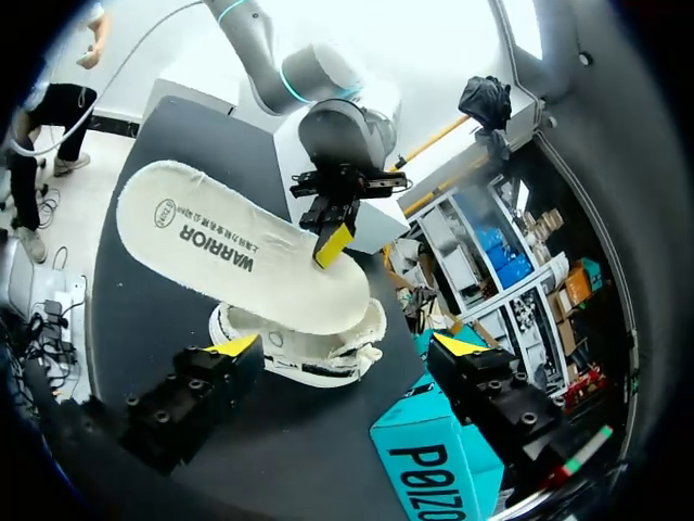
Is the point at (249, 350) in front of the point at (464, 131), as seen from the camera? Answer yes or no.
yes

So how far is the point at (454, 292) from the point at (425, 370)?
170.0 centimetres

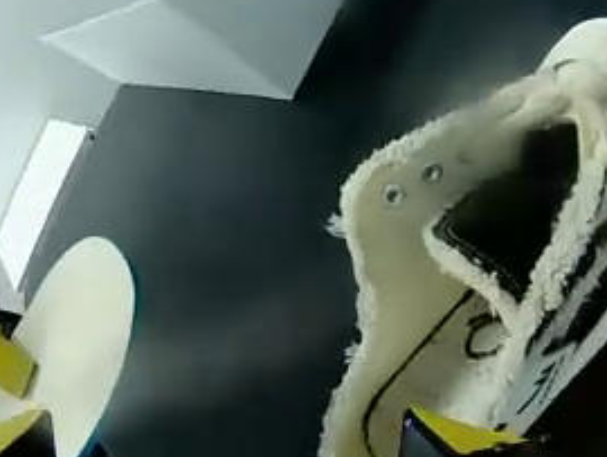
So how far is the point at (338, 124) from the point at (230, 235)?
11.8 centimetres

